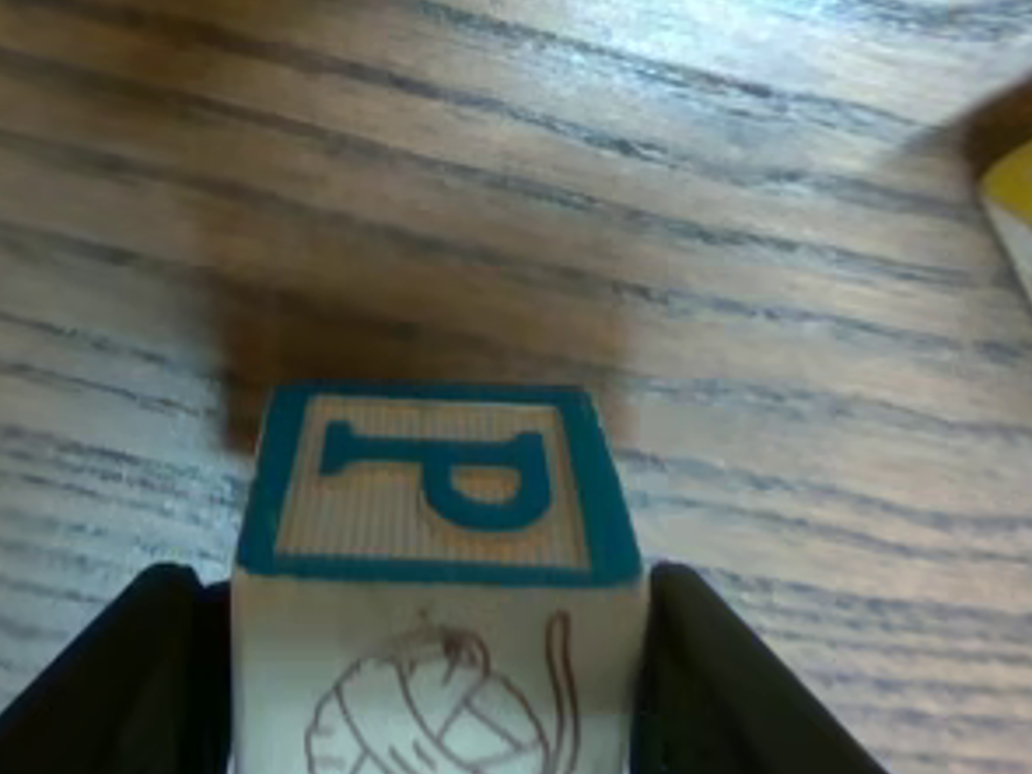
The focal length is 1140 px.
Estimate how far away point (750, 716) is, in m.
0.07
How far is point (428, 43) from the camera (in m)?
0.10
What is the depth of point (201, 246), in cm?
10.2
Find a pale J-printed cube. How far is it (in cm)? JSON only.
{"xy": [439, 579], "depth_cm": 8.2}
